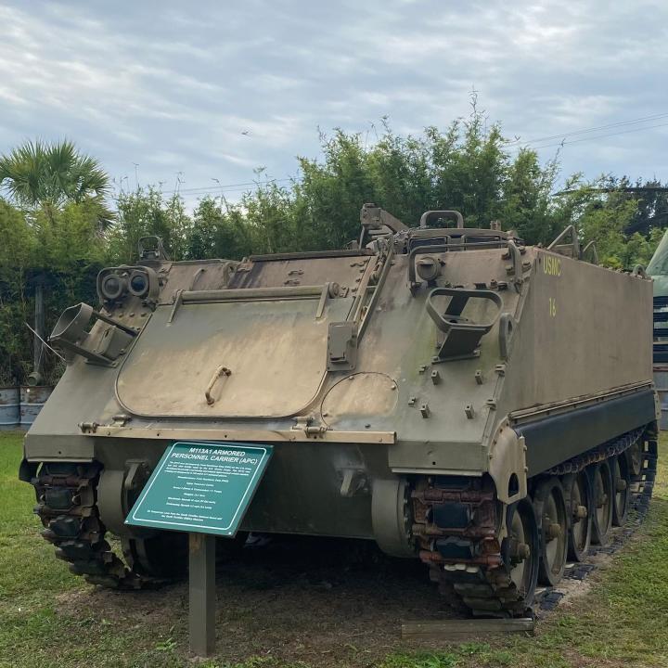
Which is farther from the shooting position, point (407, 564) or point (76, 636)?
point (407, 564)

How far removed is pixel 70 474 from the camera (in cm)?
573

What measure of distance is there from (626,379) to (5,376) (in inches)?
488

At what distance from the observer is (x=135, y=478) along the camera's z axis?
5.56 metres

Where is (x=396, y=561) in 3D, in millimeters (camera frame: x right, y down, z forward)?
(501, 1823, 7191)

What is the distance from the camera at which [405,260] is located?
241 inches

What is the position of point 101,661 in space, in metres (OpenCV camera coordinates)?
(-1.33, 1.87, 5.14)

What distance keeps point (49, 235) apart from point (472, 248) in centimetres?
1216

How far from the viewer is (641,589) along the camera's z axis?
21.2 feet

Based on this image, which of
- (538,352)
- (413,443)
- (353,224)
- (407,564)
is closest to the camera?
(413,443)

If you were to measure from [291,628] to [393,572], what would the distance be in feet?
4.72

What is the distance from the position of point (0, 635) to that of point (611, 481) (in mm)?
5512

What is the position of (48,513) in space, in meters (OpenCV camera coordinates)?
(-1.83, 1.15, 5.76)

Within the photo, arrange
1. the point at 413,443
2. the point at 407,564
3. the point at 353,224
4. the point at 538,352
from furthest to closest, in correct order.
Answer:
the point at 353,224, the point at 407,564, the point at 538,352, the point at 413,443

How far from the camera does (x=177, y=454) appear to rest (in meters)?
5.29

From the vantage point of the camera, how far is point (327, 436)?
16.4ft

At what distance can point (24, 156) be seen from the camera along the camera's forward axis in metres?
18.5

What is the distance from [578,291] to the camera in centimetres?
678

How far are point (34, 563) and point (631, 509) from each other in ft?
19.7

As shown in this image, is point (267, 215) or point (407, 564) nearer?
point (407, 564)

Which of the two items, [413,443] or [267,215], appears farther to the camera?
[267,215]

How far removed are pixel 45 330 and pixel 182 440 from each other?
12299 millimetres

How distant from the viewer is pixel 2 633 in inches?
222
